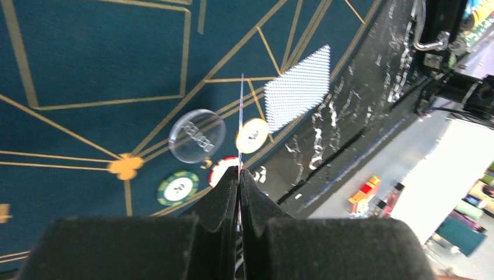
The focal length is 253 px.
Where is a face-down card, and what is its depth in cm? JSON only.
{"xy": [297, 87], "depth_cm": 26.8}
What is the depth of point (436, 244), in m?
2.23
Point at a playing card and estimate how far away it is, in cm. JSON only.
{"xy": [241, 116], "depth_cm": 23.9}
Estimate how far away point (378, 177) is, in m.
0.69
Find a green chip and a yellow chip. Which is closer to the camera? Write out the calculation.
Green chip: at (176, 188), depth: about 23.4 cm
Yellow chip: at (251, 136), depth: about 26.1 cm
Compare the depths: 23.4 < 26.1
Closer: green chip
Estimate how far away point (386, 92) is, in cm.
43.5
